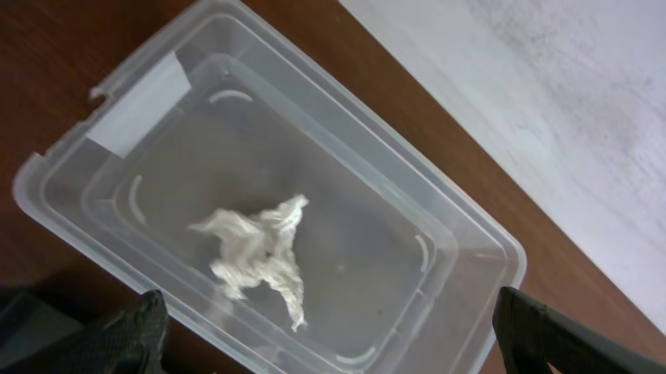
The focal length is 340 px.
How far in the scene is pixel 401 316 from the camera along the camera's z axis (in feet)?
1.156

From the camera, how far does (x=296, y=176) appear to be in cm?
33.7

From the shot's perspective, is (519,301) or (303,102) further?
(303,102)

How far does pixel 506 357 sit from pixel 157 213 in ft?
0.961

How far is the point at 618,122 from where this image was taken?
263 mm

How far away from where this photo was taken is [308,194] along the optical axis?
1.106ft

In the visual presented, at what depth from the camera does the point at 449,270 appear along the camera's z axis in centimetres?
37.4

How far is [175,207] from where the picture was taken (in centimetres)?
30.3

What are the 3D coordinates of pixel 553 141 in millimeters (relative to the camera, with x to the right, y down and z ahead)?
(208, -45, 319)

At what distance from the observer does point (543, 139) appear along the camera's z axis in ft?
1.069

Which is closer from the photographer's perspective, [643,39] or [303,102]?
[643,39]

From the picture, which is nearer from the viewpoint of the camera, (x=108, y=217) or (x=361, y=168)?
(x=108, y=217)

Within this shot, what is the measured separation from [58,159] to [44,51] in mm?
157

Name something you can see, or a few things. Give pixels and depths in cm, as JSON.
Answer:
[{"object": "crumpled white tissue", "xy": [260, 255], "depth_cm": 29.6}]

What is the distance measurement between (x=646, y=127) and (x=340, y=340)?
30.9 centimetres

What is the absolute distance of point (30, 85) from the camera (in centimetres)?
28.6

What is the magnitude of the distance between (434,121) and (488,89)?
7.7 cm

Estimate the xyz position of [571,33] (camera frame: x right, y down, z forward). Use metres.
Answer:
(0.167, -0.109, 0.235)
